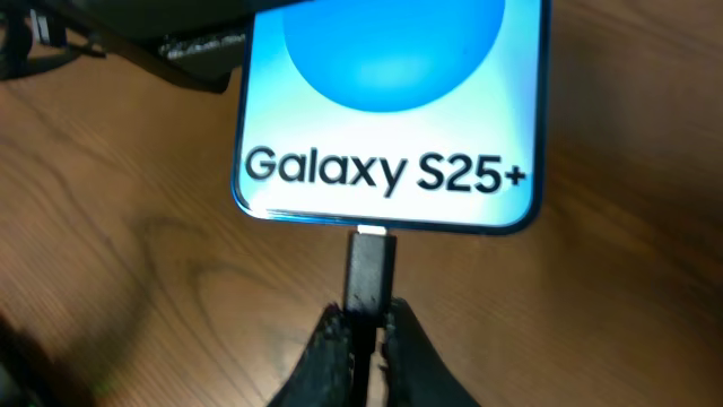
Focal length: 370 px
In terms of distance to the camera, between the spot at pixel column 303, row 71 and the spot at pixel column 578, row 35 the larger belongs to the spot at pixel column 578, row 35.
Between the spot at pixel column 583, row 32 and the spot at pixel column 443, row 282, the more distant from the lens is the spot at pixel column 583, row 32.
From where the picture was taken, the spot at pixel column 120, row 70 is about 478 mm away.
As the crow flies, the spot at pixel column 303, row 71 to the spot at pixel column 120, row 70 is 512 mm.
